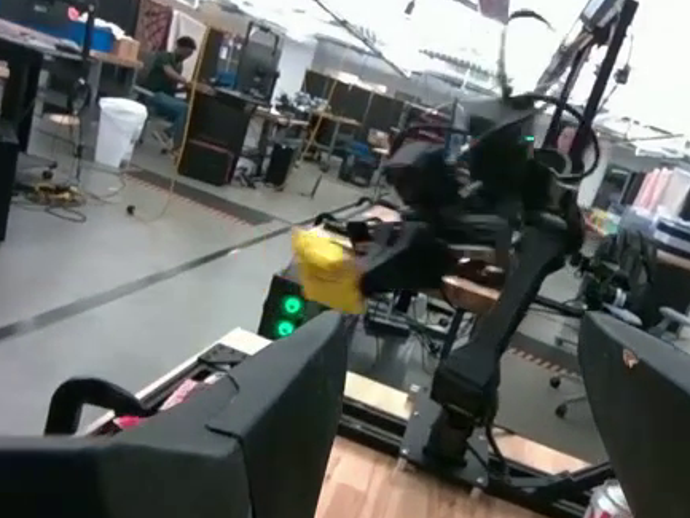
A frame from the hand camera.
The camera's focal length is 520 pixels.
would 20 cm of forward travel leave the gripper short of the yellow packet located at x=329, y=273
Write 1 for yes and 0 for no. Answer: 1
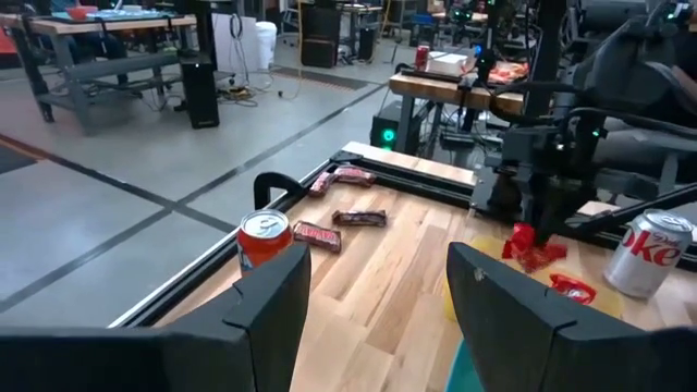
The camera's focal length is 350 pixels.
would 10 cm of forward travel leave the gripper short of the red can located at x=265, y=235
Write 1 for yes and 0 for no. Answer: 1
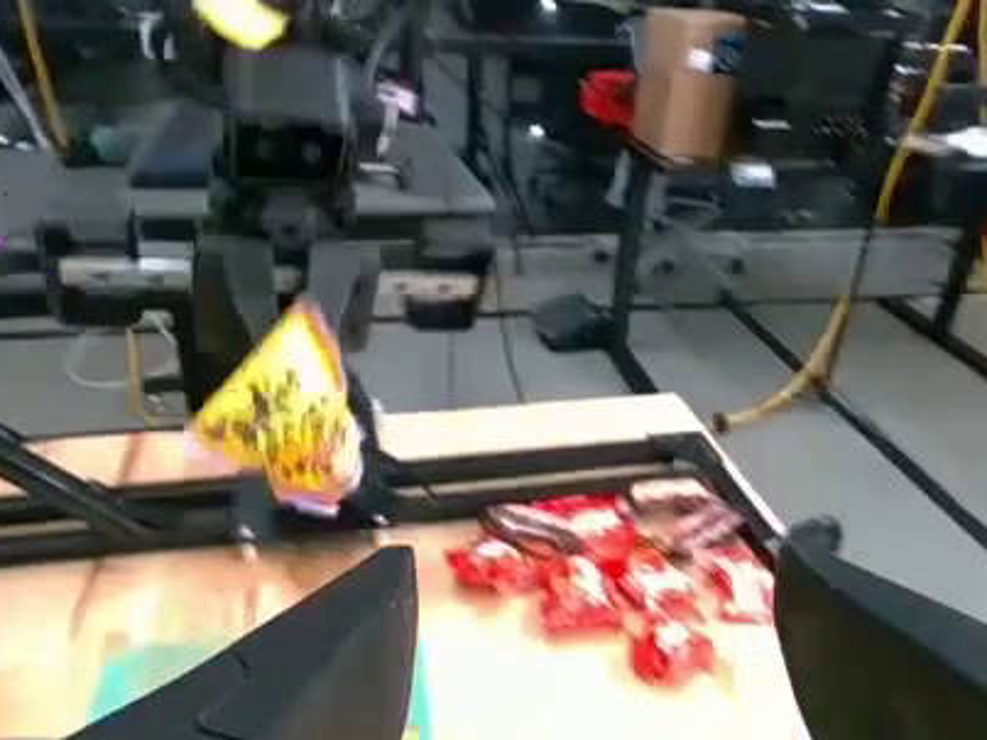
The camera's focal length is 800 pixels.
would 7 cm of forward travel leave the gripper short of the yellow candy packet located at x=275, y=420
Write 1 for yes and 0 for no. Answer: 1
